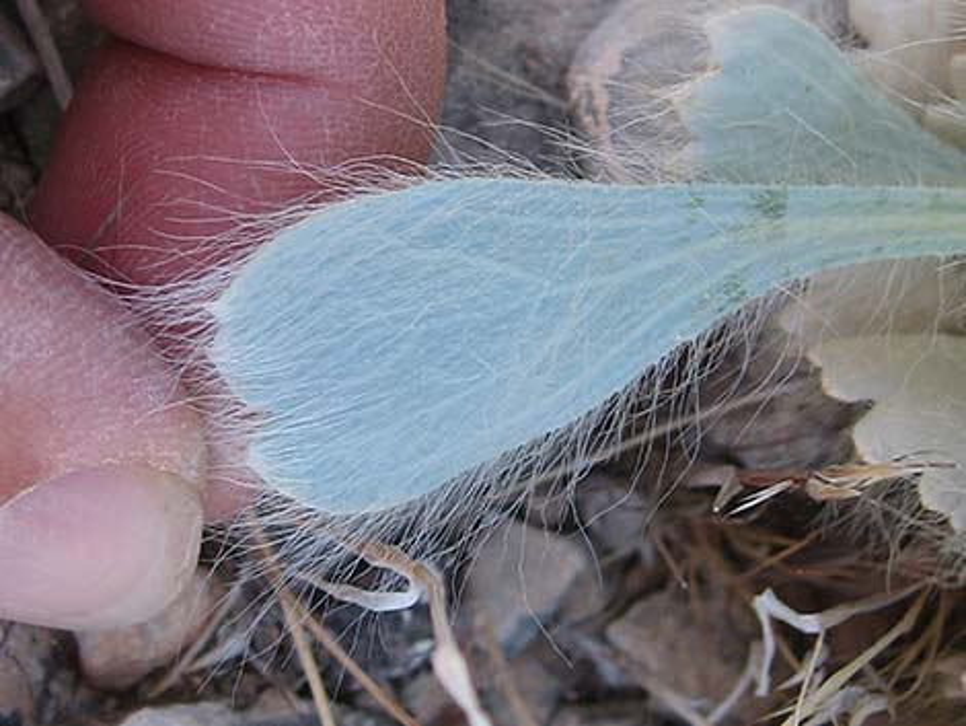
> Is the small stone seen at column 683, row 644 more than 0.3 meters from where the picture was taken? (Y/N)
N
